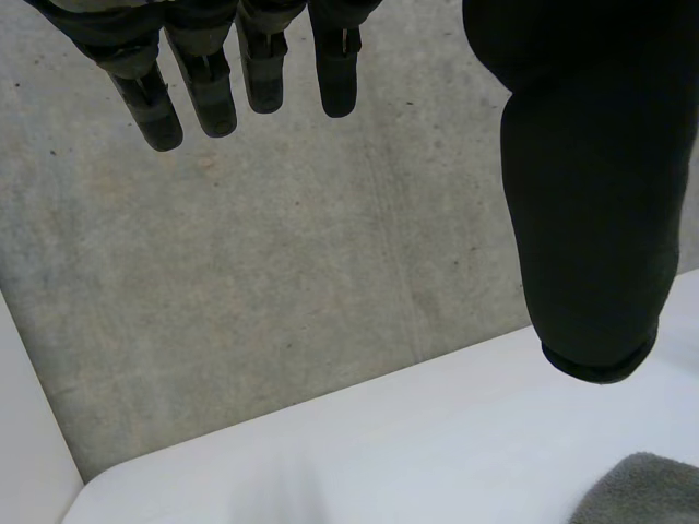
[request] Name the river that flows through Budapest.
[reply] The Danube
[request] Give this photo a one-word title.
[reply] Reaching
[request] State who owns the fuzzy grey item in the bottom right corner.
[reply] Can't tell from the photo
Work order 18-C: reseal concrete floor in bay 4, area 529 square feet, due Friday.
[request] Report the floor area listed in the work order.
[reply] 529 square feet
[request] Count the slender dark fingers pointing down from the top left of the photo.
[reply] Four fingers
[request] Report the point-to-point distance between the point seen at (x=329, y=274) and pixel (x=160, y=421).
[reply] ~352 mm
